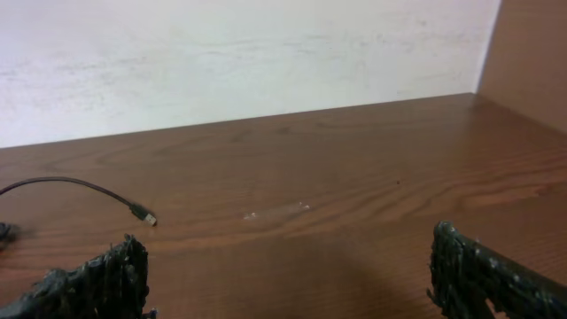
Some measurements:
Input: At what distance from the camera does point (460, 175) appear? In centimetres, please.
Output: Estimated at 39.5cm.
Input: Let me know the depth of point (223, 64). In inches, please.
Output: Its depth is about 21.7in.
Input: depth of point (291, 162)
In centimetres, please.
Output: About 45.1cm.
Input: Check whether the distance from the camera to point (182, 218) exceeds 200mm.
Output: yes
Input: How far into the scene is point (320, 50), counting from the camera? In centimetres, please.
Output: About 56.5cm.
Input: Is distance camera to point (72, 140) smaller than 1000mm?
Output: yes
